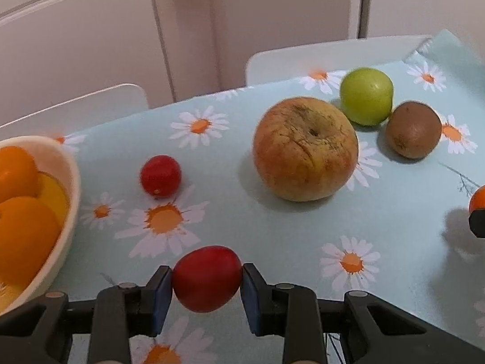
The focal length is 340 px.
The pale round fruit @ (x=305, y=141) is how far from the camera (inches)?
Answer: The camera is 7.7 inches from the pale round fruit @ (x=305, y=141).
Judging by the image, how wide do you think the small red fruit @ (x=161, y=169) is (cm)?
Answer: Something like 3.0 centimeters.
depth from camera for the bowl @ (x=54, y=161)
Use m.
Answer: 0.263 meters or so.
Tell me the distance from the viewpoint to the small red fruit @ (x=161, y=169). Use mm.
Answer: I'd say 242 millimeters.
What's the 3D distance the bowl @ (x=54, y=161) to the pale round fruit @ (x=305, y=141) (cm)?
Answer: 20.2 centimeters or so.
